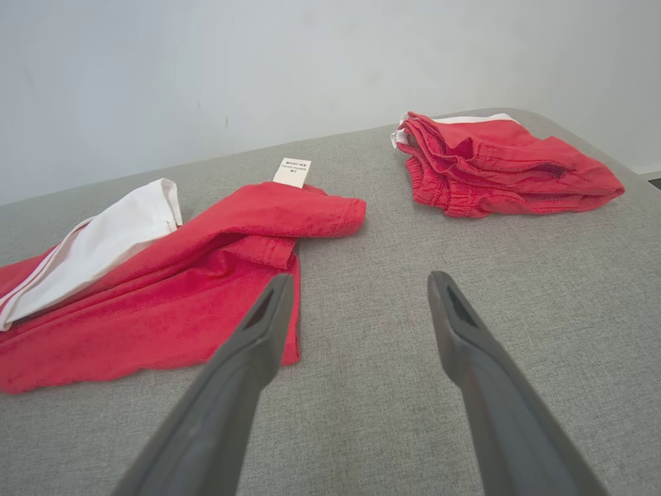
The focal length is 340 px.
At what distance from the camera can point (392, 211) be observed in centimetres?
30.2

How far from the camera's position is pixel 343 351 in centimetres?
21.1

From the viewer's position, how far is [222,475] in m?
0.06

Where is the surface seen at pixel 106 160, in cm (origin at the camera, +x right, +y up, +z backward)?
(-39.8, 15.6, -65.6)

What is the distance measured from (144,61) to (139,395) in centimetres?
54.3

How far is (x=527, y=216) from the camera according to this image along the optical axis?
0.882 ft

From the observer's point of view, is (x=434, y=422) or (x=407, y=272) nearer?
(x=434, y=422)

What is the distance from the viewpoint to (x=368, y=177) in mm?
356

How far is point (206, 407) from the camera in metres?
0.07

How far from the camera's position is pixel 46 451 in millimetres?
206

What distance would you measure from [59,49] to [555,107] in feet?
2.79

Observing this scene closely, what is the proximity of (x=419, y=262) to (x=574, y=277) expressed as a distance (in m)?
0.11

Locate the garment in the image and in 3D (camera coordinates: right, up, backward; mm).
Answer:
[172,290], at (-114, -31, -258)

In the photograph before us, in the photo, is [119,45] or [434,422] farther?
[119,45]

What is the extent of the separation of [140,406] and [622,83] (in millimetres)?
893

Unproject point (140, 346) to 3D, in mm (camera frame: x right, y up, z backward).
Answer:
(-123, -65, -230)

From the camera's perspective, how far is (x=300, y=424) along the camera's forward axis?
186 mm

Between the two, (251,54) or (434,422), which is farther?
(251,54)
